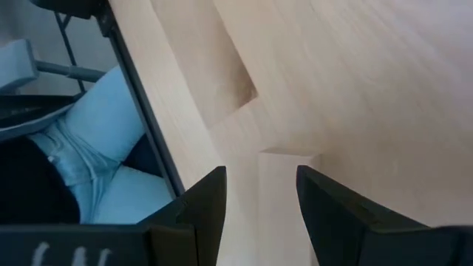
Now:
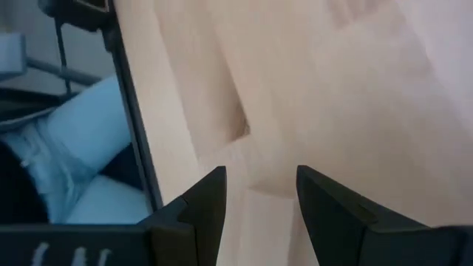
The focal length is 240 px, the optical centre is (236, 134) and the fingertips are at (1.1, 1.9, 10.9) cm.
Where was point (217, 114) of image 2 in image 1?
[221, 81]
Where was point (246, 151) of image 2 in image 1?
[255, 114]
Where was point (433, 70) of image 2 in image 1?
out of view
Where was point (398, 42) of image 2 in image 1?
out of view
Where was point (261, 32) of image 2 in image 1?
out of view
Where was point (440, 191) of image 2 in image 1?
out of view
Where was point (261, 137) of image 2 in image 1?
[270, 98]
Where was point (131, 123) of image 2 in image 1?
[140, 111]
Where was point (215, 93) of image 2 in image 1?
[216, 60]
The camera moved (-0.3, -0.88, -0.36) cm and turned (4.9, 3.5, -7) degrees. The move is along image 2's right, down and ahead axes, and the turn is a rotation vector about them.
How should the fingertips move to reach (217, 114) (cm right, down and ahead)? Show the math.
In image 1: (221, 81)
Lens distortion: small
Without the rotation = (221, 81) rotated by (-4.9, -3.5, 7) degrees = (212, 100)
Disparity in y = 100 - 114 = -14 px
Pixels from centre = 100 - 134 = -34 px
Depth = (focal length * move down - pixels from centre * move ahead) / disparity = (240 * (-0.88) - (-34) * (-0.36)) / (-14) = (-211.2 - 12.24) / (-14) = -223.44 / (-14) = 16.0 cm
Right of the camera = (x - centre x) * depth / focal length = (217 - 236) * 16.0 / 240 = -1.3 cm
Down from the camera = (y - centre y) * depth / focal length = (114 - 134) * 16.0 / 240 = -1.3 cm
From the fingertips = (right, down, depth) - fingertips = (-1.3, -1.3, 16.0) - (1.1, 1.9, 10.9) = (-2.4, -3.2, 5.1) cm
If I closed now, would that point be between the fingertips? no
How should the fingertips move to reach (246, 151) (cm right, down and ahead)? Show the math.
In image 1: (255, 114)
Lens distortion: small
Without the rotation = (255, 114) rotated by (-4.9, -3.5, 7) degrees = (241, 136)
Disparity in y = 136 - 151 = -15 px
Pixels from centre = 136 - 134 = 2 px
Depth = (focal length * move down - pixels from centre * move ahead) / disparity = (240 * (-0.88) - 2 * (-0.36)) / (-15) = (-211.2 - (-0.72)) / (-15) = -210.48 / (-15) = 14.0 cm
Right of the camera = (x - centre x) * depth / focal length = (246 - 236) * 14.0 / 240 = 0.6 cm
Down from the camera = (y - centre y) * depth / focal length = (151 - 134) * 14.0 / 240 = 1.0 cm
From the fingertips = (right, down, depth) - fingertips = (0.6, 1.0, 14.0) - (1.1, 1.9, 10.9) = (-0.5, -0.9, 3.1) cm
If I closed now, would that point be between the fingertips? no
